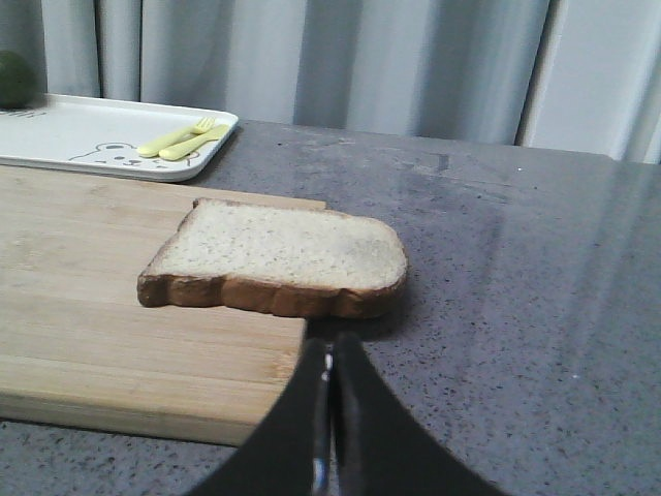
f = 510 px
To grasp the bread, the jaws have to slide left.
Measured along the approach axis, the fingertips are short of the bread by 16.2 centimeters.
